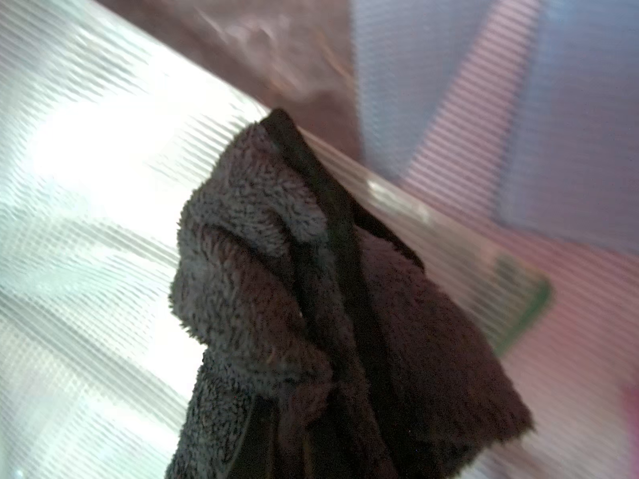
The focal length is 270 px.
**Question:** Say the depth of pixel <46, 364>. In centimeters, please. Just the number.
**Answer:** 11.5

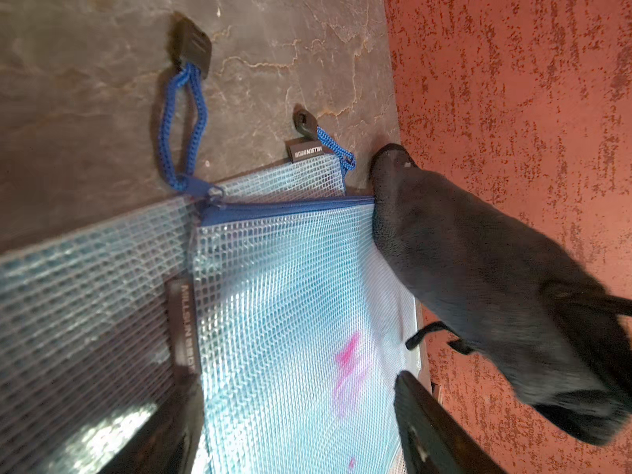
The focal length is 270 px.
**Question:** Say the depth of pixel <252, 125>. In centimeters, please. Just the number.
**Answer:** 12.6

